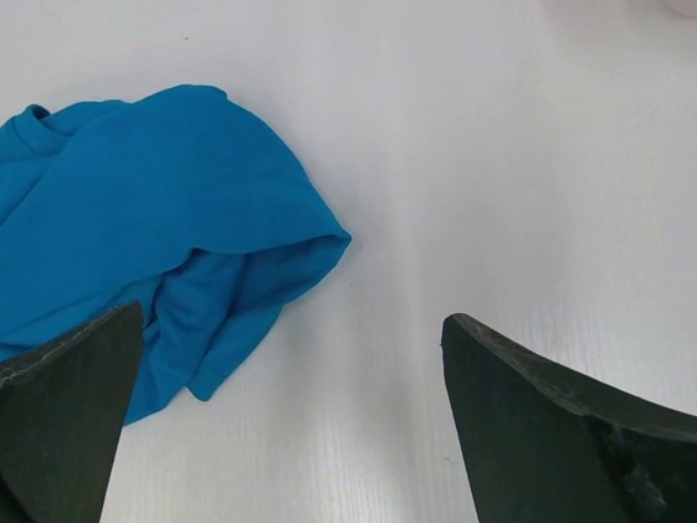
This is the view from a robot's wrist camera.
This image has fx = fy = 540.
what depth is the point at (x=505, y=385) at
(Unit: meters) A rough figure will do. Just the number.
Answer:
0.11
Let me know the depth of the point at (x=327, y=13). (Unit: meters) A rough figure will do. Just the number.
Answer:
0.33
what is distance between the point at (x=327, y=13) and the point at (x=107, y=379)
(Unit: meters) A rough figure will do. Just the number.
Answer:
0.28
